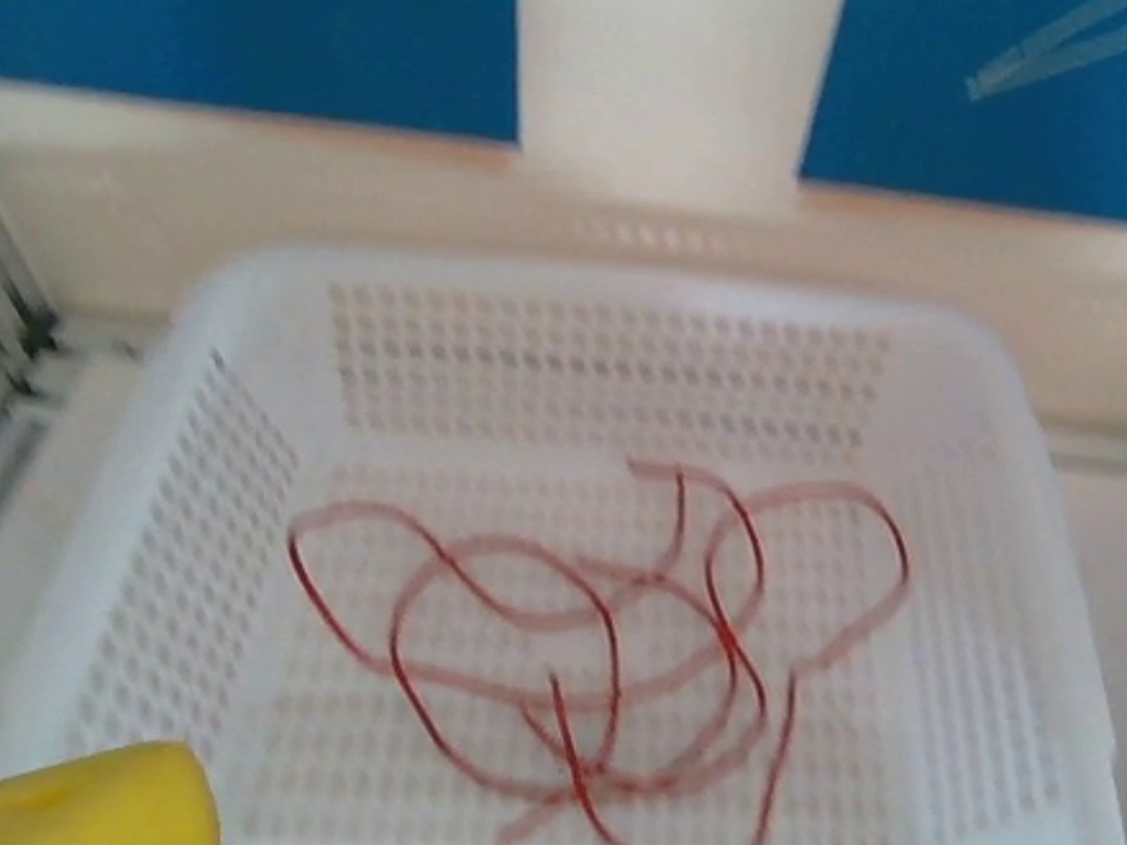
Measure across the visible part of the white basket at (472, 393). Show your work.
Physical size: about 35.5 cm
Edge pixels: (54, 586), (1088, 629)
Size in pixels = sqrt((1088 - 54)^2 + (629 - 586)^2) = 1035 px
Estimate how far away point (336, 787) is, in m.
0.39
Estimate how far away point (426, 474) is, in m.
0.48
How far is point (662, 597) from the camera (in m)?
0.46
